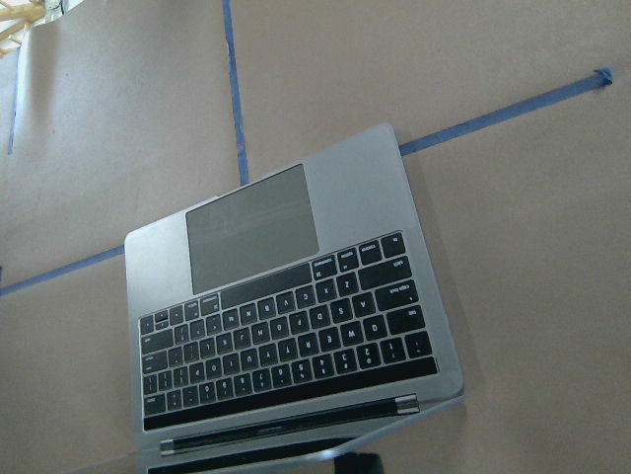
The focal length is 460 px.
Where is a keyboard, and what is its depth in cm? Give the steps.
Position in the image: (329, 325)
Endpoints: (259, 278), (292, 401)
Apparent size = sqrt((292 - 259)**2 + (401 - 278)**2) = 127 px
Physical size ~ 10.5 cm
Distance = focal length * physical size / apparent size = 460 * 10.5 / 127 = 38.0 cm
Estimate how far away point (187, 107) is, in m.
0.51
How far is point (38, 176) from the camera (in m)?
0.61
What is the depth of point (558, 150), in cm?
31.6
